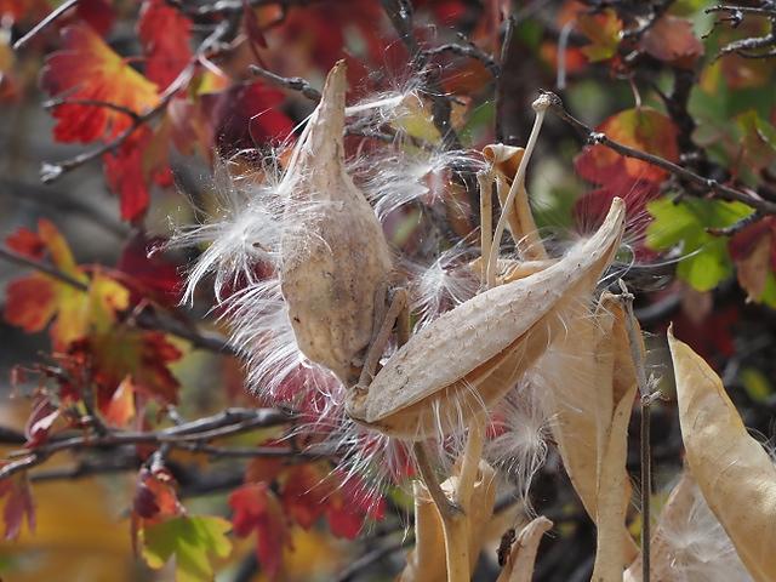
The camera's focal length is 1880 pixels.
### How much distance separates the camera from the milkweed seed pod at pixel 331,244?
The milkweed seed pod at pixel 331,244 lies at roughly 17.4 inches from the camera.

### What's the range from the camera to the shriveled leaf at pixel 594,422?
The distance between the lens and the shriveled leaf at pixel 594,422 is 18.7 inches.

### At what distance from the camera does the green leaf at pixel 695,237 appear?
The distance between the lens and the green leaf at pixel 695,237 is 24.6 inches.

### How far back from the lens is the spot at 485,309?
The camera sees the spot at 485,309 at a depth of 16.8 inches.

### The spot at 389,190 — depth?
From the viewpoint of this photo, the spot at 389,190 is 20.3 inches away.

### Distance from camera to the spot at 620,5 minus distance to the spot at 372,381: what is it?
Behind the spot at 372,381, at a greater camera distance, sits the spot at 620,5, by 9.4 inches.

